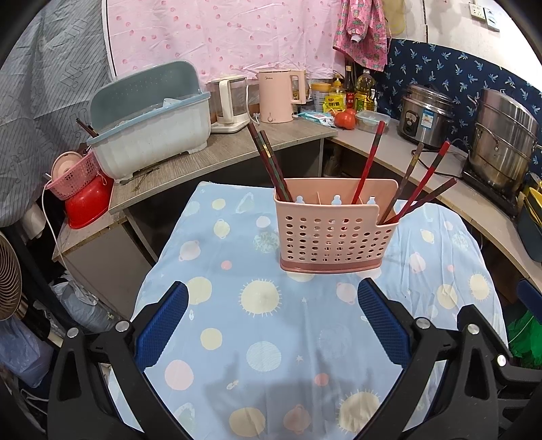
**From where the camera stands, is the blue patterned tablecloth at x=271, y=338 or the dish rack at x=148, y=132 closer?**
blue patterned tablecloth

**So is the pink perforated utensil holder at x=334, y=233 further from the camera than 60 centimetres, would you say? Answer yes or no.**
no

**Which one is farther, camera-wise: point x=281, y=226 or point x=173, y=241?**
point x=173, y=241

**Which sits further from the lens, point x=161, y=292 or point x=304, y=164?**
point x=304, y=164

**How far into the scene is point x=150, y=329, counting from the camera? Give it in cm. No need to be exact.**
7

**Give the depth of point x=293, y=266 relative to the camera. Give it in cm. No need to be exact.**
34

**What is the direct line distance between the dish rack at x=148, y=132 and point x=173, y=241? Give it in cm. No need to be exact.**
33

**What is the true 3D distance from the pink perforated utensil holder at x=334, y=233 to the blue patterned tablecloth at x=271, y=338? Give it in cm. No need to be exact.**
17

